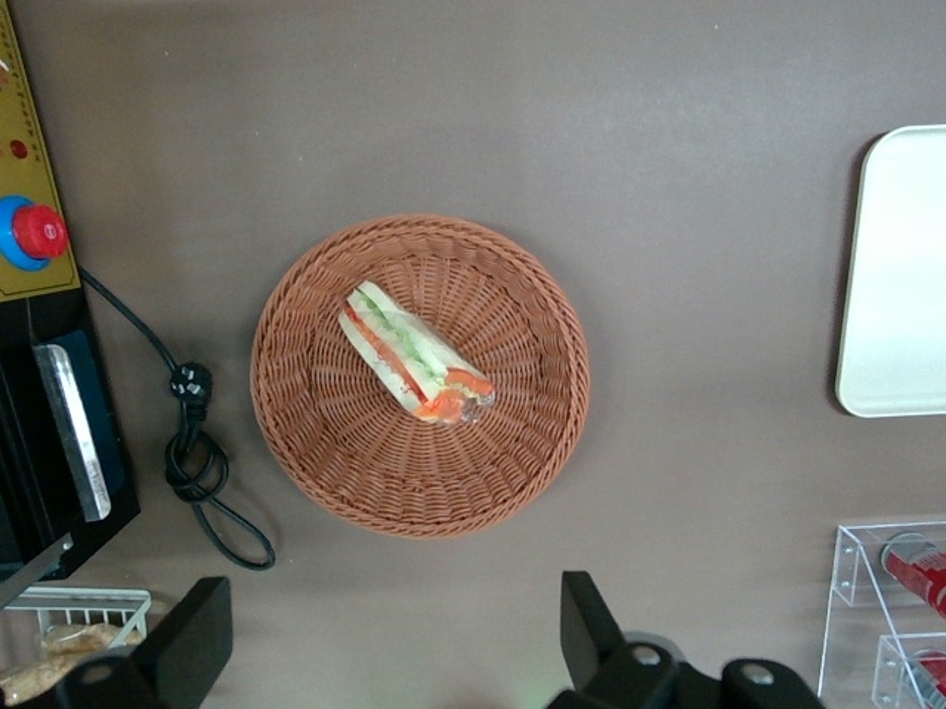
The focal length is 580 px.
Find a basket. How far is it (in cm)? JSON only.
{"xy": [312, 443], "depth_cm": 53.4}
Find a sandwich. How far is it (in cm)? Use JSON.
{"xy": [416, 356], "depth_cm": 43.8}
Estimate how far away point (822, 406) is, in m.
0.563
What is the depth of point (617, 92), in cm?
49.2
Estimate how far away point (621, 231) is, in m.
0.521
